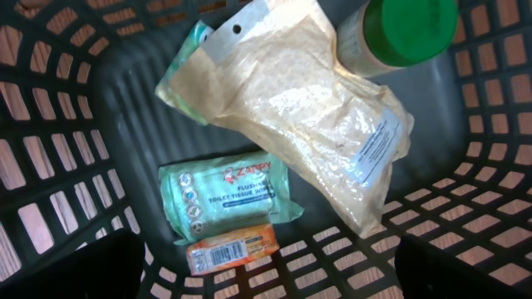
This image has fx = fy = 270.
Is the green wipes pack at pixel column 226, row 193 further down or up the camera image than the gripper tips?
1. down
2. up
2

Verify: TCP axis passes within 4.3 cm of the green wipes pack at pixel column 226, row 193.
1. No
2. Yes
1

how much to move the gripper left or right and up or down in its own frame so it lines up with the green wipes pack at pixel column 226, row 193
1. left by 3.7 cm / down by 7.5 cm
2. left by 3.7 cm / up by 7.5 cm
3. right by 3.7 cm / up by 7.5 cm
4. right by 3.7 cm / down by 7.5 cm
1

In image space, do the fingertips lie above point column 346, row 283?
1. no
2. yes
2

